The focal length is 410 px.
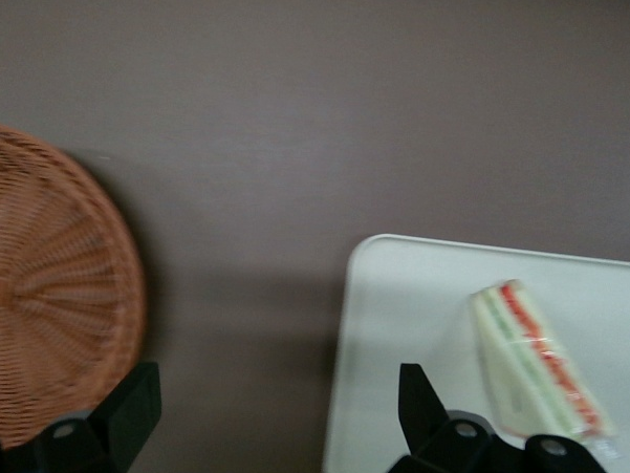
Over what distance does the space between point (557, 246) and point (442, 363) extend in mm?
162

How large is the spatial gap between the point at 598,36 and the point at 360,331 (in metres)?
0.368

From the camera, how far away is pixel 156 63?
0.378 m

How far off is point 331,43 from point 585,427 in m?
0.390

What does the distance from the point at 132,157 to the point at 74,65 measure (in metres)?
0.099

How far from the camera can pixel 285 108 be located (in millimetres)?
385

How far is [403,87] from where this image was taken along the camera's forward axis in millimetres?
389

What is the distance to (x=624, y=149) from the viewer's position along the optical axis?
0.400 metres

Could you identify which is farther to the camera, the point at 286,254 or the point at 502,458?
the point at 286,254

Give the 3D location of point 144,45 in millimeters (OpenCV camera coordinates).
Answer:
(-159, -178, 376)

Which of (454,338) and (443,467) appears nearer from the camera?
(443,467)

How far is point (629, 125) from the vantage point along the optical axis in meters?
0.399

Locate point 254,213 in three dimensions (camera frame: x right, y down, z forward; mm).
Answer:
(-58, -22, 389)

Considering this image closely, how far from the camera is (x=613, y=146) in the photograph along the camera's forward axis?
0.400 meters

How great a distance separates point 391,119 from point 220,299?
0.239 m

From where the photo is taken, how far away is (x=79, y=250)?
36.8cm

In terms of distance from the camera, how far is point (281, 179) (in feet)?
1.274

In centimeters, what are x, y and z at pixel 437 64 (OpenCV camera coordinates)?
(11.7, -16.5, 38.9)

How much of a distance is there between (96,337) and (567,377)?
42.1cm

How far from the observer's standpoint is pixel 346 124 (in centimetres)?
38.8

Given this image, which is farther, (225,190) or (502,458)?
(225,190)
